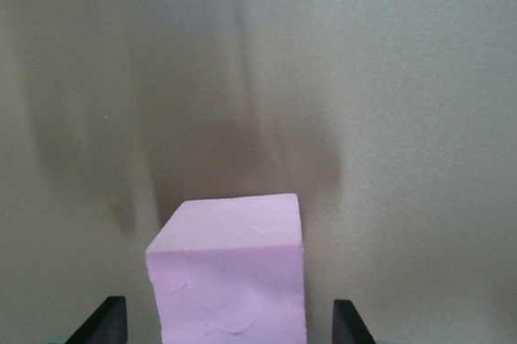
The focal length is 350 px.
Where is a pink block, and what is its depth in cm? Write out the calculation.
Position in the image: (224, 260)
Endpoints: (154, 289), (302, 279)
Span in pixels = sqrt((302 - 154)**2 + (289 - 279)**2) = 148 px
Physical span ~ 5.9 cm
Depth = focal length * physical span / span in pixels = 350 * 5.9 / 148 = 14.0 cm
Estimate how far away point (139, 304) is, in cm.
22.2
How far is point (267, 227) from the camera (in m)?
0.148
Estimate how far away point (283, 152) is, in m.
0.183
